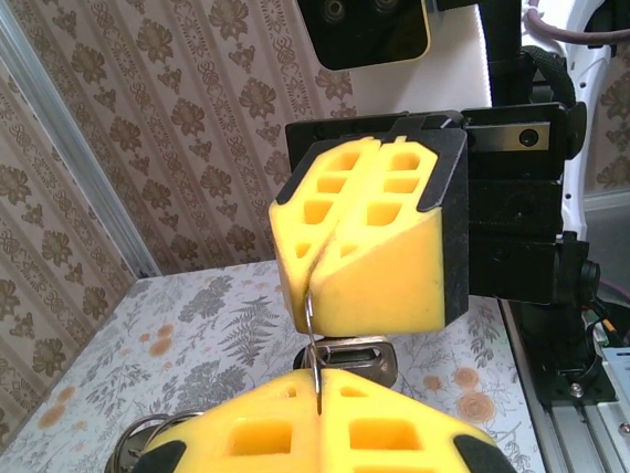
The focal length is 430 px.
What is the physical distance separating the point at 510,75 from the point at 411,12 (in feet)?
0.377

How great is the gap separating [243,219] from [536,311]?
58.5 cm

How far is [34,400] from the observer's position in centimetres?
71.3

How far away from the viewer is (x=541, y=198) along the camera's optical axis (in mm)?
141

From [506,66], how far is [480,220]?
105mm

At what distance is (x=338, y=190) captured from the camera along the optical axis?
0.420 ft

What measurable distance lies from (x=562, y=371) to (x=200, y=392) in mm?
457

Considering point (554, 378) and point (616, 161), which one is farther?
point (616, 161)

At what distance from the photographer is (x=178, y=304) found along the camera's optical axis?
31.96 inches

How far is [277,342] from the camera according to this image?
64.9 cm

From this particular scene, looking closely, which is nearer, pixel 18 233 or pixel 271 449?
pixel 271 449

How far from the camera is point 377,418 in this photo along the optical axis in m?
0.071

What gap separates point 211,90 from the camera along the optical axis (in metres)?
0.748

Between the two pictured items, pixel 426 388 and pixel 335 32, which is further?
pixel 426 388

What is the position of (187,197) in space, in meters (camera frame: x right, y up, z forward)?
(-0.263, 0.081, 0.884)

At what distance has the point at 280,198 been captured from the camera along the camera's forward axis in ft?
0.421

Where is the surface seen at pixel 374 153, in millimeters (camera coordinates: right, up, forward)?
(18, 26, 132)

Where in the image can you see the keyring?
(315,360)
